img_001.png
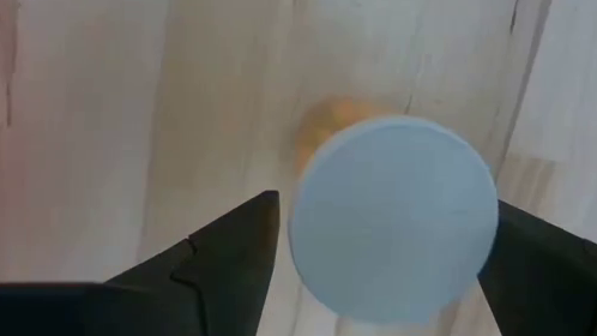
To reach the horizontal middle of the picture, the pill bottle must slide left.
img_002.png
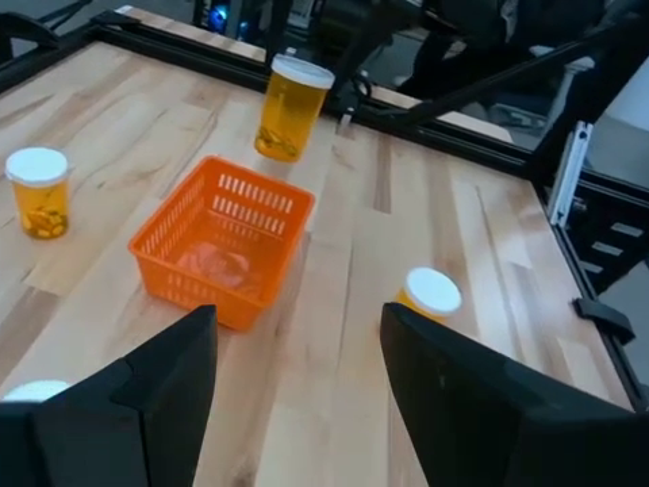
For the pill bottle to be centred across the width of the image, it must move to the right.
